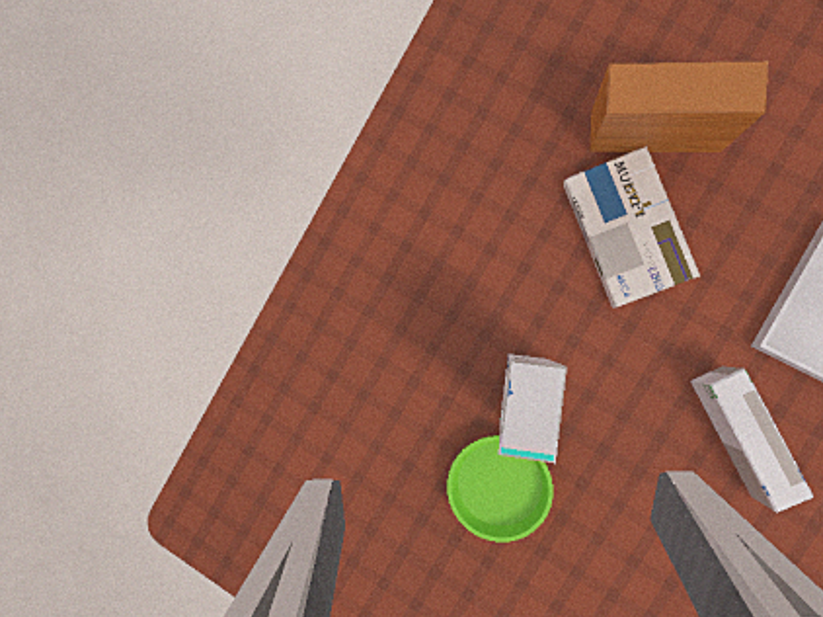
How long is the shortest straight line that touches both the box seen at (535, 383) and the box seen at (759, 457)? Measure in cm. 7.1 centimeters
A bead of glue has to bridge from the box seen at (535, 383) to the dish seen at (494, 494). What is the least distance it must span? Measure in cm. 0.7 centimeters
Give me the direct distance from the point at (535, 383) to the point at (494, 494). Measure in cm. 11.3 centimeters
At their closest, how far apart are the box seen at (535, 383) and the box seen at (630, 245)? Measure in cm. 4.2 centimeters
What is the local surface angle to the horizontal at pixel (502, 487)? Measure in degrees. 0 degrees
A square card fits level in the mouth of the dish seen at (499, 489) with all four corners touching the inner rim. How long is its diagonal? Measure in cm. 4.8 centimeters
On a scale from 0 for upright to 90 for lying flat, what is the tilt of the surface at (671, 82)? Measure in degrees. 90 degrees
